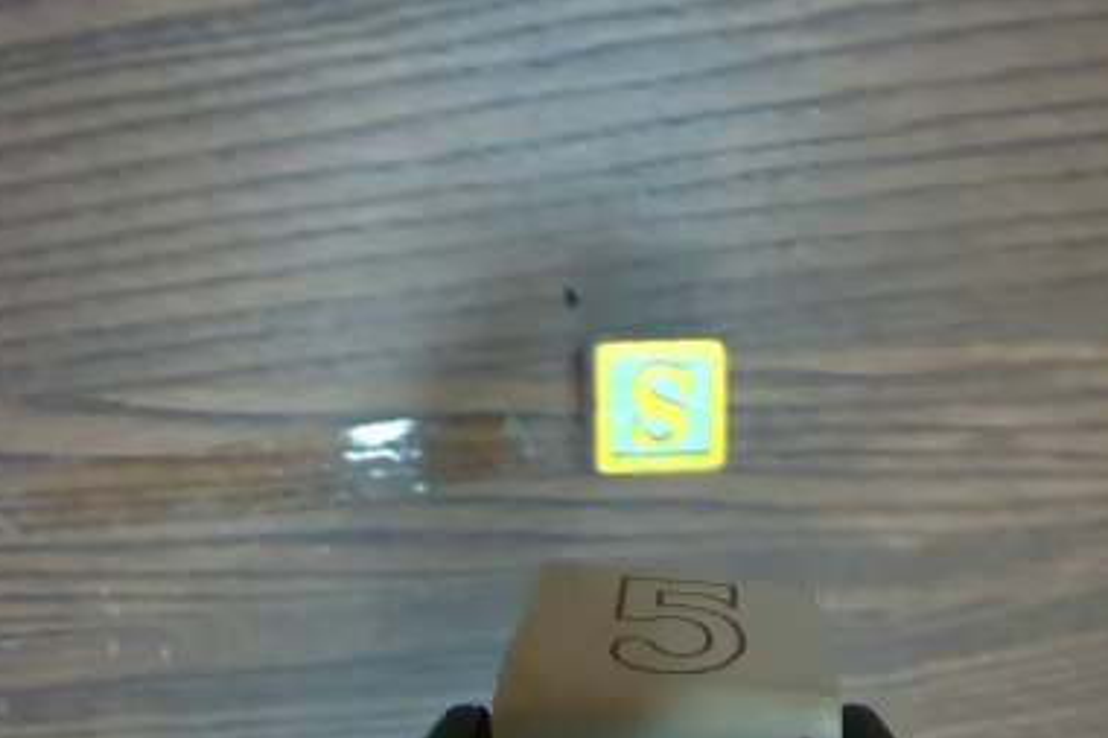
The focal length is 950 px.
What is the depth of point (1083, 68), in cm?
24.9
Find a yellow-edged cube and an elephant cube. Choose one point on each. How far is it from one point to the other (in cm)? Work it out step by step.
Yellow-edged cube: at (663, 380), depth ≈ 21.8 cm
Elephant cube: at (669, 692), depth ≈ 8.5 cm
Gap across the image ≈ 3.5 cm
Depth gap = 21.8 − 8.5 = 13.3 cm
Straight-line distance = √(gap across the image² + depth gap²) = √(3.5² + 13.3²) = 13.8 cm
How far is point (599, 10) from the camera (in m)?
0.232
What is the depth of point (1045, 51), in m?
0.247
